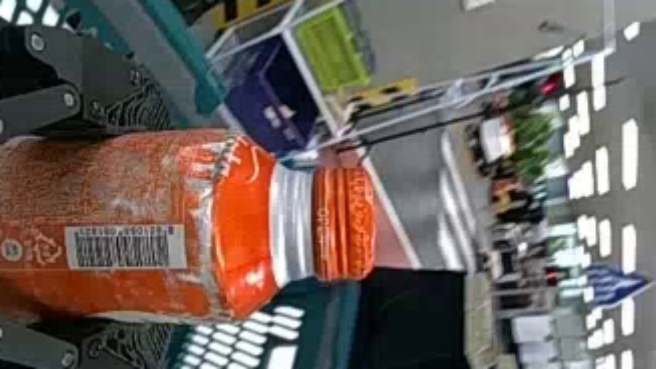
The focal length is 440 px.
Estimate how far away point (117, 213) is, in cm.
13.1
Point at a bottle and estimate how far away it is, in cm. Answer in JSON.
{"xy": [155, 227], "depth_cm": 12.8}
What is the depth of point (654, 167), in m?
4.094
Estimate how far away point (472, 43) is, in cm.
190.7
